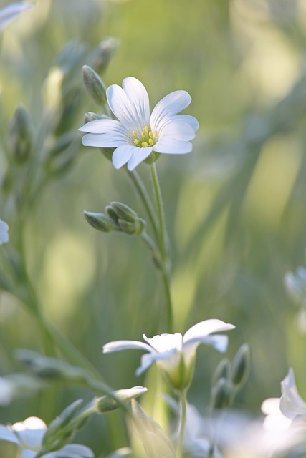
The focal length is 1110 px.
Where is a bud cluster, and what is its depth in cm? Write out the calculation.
Pixel: (230, 378)
Edges: (214, 408), (247, 344)
Span in pixels = sqrt((247 - 214)^2 + (408 - 344)^2) = 72 px
Actual span: about 1.1 cm
Depth = focal length * actual span / span in pixels = 1110 * 1.1 / 72 = 17.0 cm
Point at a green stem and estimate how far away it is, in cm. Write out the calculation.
Pixel: (163, 248)
Edges: (155, 164), (170, 331)
Span in pixels = sqrt((170 - 155)^2 + (331 - 164)^2) = 168 px
Actual span: about 2.7 cm
Depth = focal length * actual span / span in pixels = 1110 * 2.7 / 168 = 17.8 cm
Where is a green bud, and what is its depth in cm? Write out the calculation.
Pixel: (20, 135)
Edges: (20, 163), (21, 105)
Span in pixels = sqrt((21 - 20)^2 + (163 - 105)^2) = 58 px
Actual span: about 1.1 cm
Depth = focal length * actual span / span in pixels = 1110 * 1.1 / 58 = 21.1 cm
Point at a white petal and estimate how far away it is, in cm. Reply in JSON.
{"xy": [206, 329], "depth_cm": 15.4}
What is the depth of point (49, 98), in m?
0.215
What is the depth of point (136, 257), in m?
0.269
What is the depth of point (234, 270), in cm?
27.1
